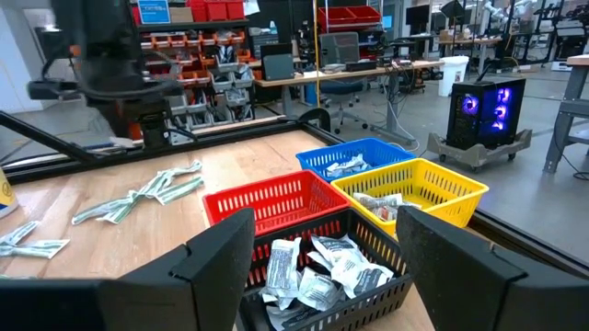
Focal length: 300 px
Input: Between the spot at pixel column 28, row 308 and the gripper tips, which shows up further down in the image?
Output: the spot at pixel column 28, row 308
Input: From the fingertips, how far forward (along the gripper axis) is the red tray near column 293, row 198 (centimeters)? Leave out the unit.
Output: 28.5
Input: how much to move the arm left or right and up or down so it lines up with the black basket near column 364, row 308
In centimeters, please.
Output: right by 4.6, down by 13.5
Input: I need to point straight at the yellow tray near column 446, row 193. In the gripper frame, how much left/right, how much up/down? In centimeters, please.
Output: right by 18.6, down by 11.2
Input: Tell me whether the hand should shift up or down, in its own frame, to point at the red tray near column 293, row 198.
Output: down
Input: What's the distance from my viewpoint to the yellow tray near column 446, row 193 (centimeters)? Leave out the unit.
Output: 38.8
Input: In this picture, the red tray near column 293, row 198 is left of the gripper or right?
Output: left
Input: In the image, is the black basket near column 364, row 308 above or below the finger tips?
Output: below
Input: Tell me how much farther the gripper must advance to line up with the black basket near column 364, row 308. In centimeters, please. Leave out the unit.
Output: 9.0
